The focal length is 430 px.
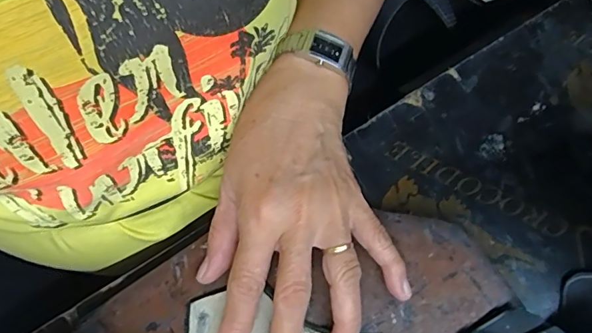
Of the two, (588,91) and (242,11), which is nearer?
(242,11)

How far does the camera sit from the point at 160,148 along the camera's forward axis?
10.58 inches

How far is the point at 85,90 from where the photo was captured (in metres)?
0.212

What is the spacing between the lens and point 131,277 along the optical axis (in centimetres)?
30.6

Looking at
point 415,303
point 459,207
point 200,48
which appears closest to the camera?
point 200,48

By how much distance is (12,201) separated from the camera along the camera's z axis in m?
0.260

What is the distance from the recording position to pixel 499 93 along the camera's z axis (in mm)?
307

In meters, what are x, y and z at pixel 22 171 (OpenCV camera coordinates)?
(-0.132, 0.001, 0.227)

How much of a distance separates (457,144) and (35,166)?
9.99 inches

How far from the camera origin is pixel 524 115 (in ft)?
0.982

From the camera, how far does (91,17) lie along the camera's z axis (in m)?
0.195

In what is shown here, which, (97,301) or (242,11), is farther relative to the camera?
(97,301)

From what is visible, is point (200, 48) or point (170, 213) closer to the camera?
point (200, 48)

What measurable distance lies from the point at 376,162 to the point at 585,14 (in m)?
0.210

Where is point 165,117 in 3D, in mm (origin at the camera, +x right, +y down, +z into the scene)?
(-72, -28, 249)

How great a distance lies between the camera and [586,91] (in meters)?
0.299

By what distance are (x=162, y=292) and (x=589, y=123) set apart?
0.308 meters

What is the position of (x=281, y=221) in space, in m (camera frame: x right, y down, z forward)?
(-0.007, 0.029, 0.237)

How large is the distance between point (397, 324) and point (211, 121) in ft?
0.528

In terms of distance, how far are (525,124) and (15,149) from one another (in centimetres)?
30.7

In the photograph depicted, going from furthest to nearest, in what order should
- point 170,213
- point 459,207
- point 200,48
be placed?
point 170,213, point 459,207, point 200,48

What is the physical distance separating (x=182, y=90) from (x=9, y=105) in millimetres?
75

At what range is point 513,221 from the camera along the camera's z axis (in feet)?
0.913
